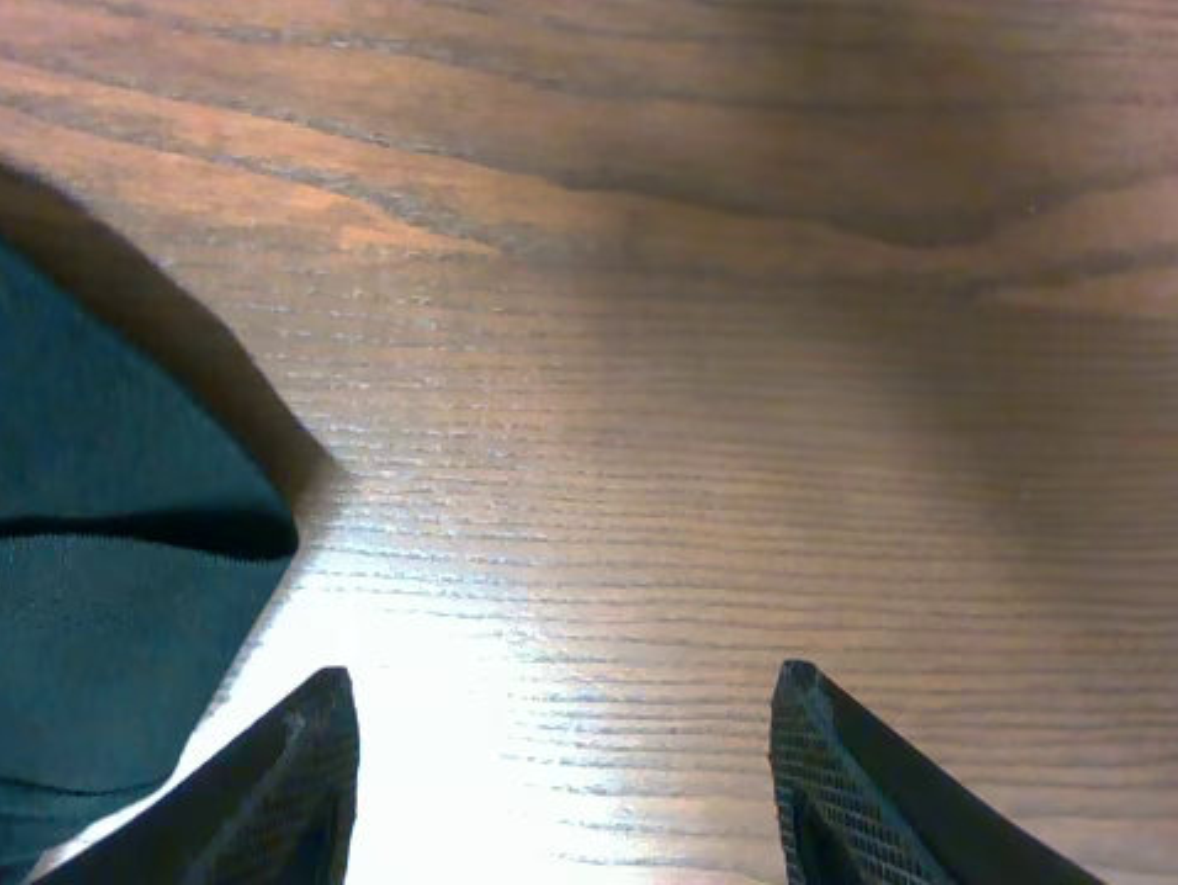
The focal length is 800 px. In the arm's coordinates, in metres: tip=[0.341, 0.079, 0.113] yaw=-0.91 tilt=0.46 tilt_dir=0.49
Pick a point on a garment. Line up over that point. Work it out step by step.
Garment: pixel (16, 624)
Spot straight below the gripper: (521, 574)
Error right in the picture ≈ -0.110 m
Error up in the picture ≈ -0.005 m
Picture right, in the arm's axes = (cos(yaw), sin(yaw)) = (cos(-0.91), sin(-0.91)) = (0.614, -0.790)
Picture up, in the arm's axes = (-sin(yaw), cos(yaw)) = (0.790, 0.614)
Move = error right · picture right + error up · picture up = -0.110 · (0.614, -0.790) + (-0.005) · (0.790, 0.614) = (-0.071, 0.084) m
Goal = tip + move = (0.341, 0.079) + (-0.071, 0.084) = (0.270, 0.163) m
Distance to move = √((-0.071)² + 0.084²) = 0.110 m
Lined up before the move (within 0.02 m)? 0.110 ≥ 0.02, so no
